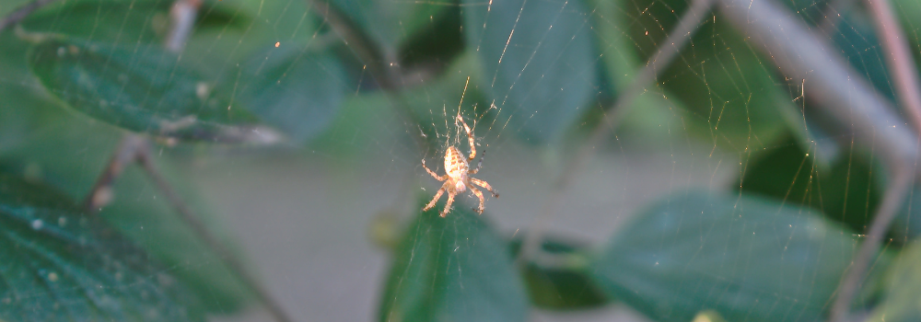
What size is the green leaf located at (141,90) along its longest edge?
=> I'd put the green leaf located at (141,90) at 6.3cm.
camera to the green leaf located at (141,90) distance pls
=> Somewhere near 14.1cm.
